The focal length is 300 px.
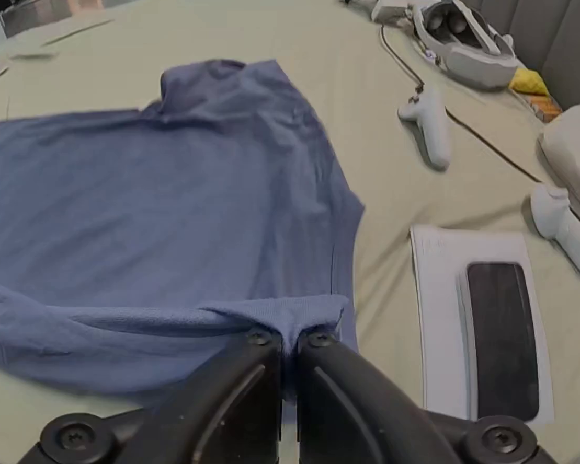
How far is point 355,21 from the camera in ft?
1.77

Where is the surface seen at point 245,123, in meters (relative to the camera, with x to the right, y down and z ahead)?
(-0.055, -0.131, 0.340)

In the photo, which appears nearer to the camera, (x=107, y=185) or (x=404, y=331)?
(x=404, y=331)

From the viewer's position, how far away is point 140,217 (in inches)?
11.09

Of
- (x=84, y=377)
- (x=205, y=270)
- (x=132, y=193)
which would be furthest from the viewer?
(x=132, y=193)

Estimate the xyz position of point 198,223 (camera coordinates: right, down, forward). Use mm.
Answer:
(-89, -7, 281)

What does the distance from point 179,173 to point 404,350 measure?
11.21 inches

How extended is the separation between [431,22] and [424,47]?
0.296ft

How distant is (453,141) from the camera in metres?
0.35

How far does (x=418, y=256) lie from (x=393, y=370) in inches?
4.28

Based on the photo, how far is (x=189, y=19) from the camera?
54.5 centimetres

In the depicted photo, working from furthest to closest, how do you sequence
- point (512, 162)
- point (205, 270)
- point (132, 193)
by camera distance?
1. point (512, 162)
2. point (132, 193)
3. point (205, 270)

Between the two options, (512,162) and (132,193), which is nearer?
(132,193)

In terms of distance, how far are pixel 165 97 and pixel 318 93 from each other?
21.1cm

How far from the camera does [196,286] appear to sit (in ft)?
0.82

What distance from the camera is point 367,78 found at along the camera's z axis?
0.41 m

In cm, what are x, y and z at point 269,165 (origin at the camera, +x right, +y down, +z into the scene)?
(-2.2, -7.1, 31.5)

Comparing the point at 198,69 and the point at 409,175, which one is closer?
the point at 409,175

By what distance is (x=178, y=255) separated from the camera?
26.4cm

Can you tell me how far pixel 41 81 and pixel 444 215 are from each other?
2.532 feet

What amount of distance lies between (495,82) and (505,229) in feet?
1.02

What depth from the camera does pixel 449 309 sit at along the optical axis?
9.44 inches

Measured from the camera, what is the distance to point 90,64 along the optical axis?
1.469ft
